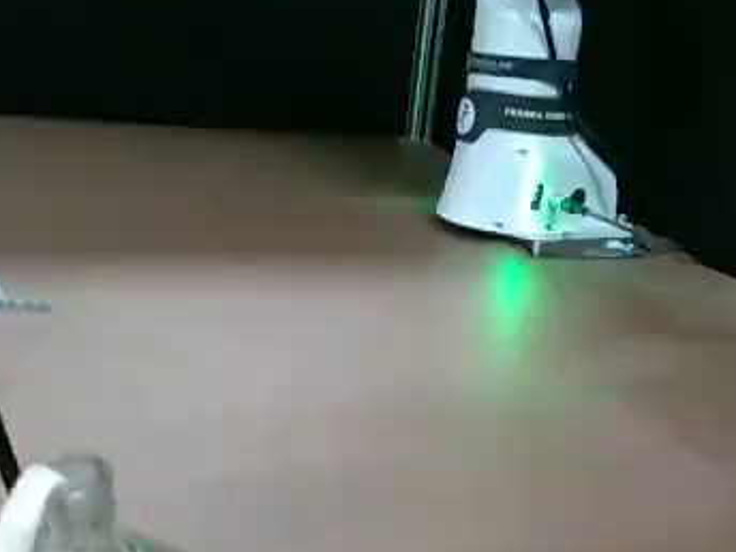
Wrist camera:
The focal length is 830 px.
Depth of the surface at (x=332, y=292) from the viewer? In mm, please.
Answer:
657 millimeters
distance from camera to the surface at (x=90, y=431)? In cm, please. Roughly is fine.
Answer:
41 centimeters
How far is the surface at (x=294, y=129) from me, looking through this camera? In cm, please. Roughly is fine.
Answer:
147 centimeters
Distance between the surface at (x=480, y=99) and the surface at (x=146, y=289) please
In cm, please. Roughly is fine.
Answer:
41 centimeters
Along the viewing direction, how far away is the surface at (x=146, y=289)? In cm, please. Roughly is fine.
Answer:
62 centimeters
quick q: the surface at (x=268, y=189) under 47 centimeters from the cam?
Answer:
no
